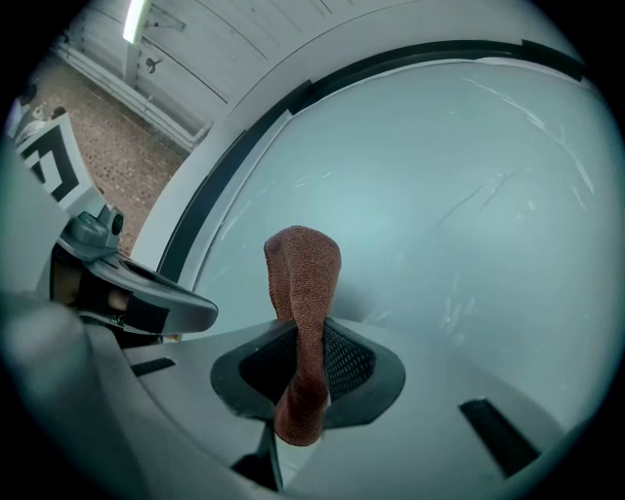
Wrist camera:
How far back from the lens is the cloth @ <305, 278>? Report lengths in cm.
Approx. 10.0 cm
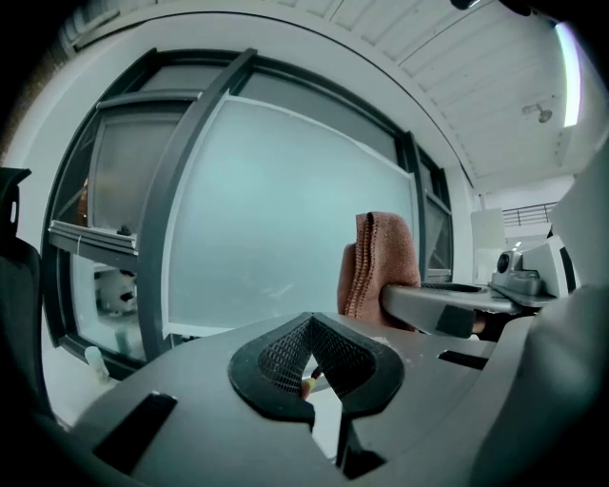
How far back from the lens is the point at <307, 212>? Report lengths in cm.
Approx. 71.9 cm
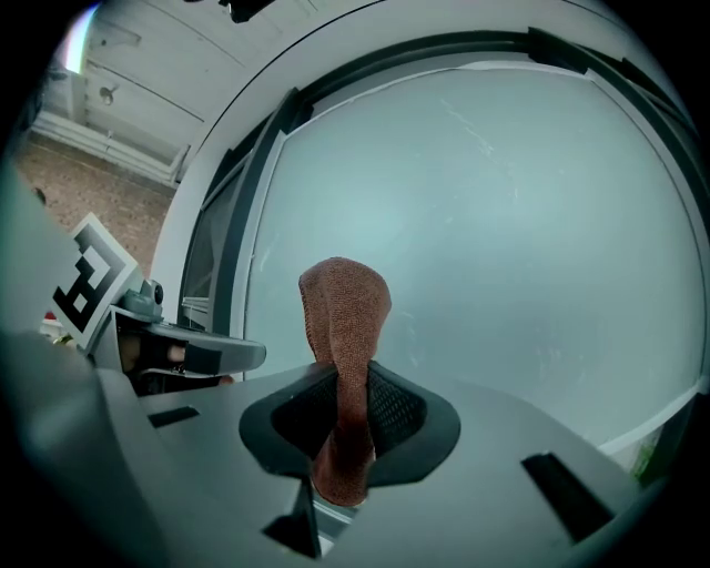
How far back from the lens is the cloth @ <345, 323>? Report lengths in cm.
Approx. 9.8 cm
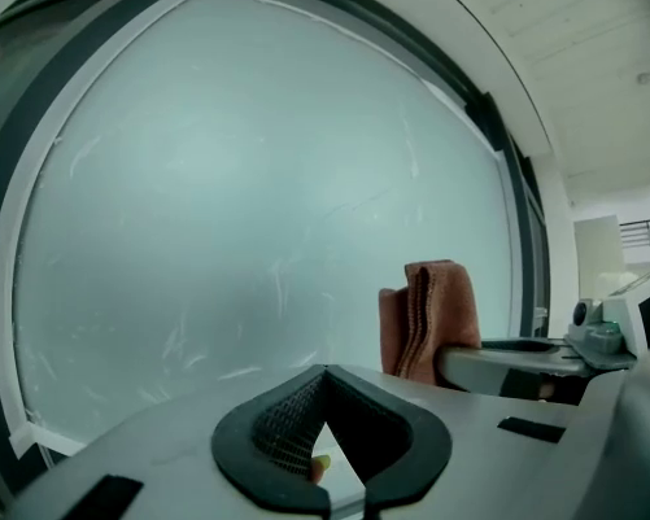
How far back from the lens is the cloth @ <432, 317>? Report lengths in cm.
Approx. 12.6 cm
